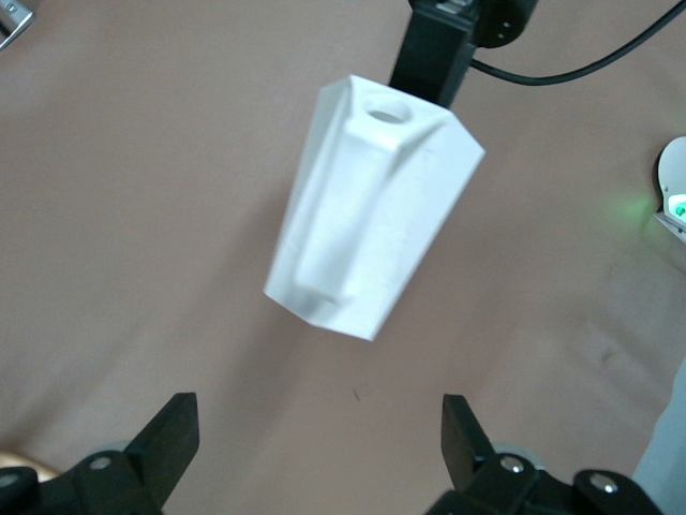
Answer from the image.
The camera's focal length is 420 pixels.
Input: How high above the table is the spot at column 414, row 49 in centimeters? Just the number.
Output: 34.8
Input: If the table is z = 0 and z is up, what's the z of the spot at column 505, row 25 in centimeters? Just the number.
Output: 35.7
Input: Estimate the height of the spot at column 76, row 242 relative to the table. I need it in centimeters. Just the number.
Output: 0.0
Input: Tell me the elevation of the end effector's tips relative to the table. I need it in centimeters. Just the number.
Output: 43.9
